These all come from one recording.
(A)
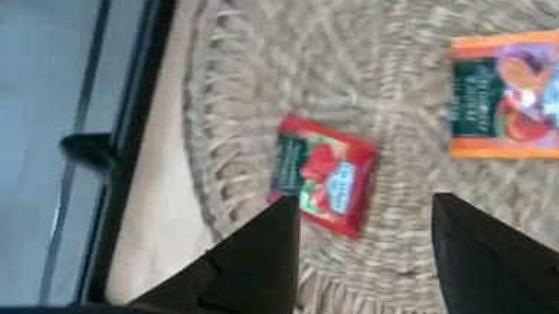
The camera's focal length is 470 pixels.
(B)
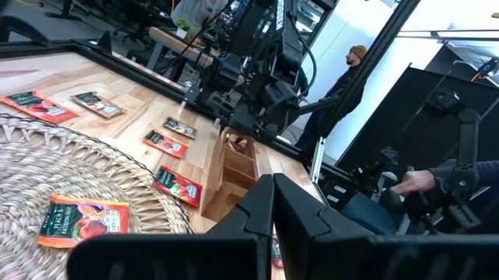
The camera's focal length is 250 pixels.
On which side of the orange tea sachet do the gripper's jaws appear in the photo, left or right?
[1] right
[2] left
[1]
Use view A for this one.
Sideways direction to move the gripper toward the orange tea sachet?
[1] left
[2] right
[2]
